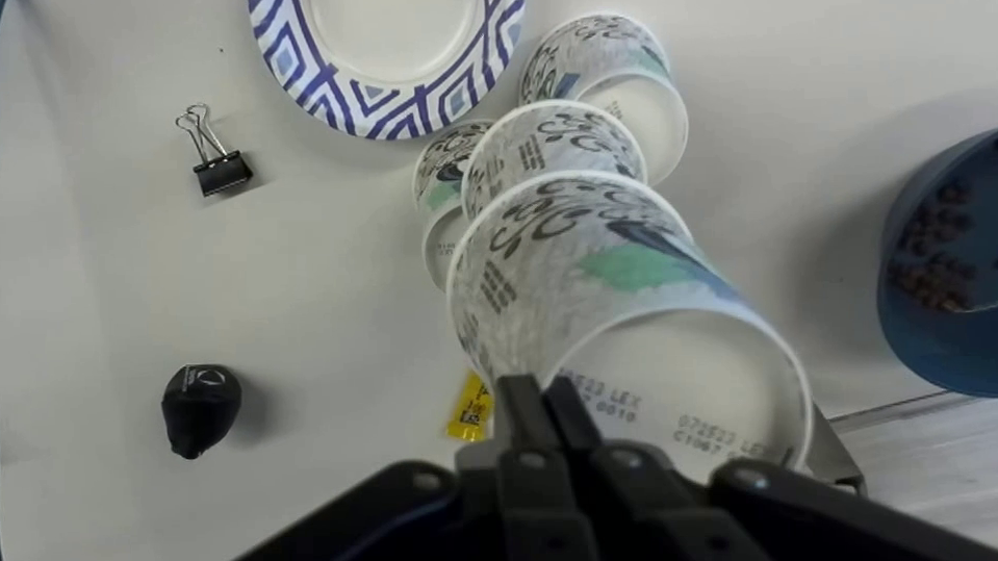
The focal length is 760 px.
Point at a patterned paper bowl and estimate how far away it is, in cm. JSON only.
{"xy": [384, 30], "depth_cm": 45.5}
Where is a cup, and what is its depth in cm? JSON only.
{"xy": [597, 65], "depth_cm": 36.4}
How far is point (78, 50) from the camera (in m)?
0.48
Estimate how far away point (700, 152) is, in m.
0.48
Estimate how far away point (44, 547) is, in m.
0.70
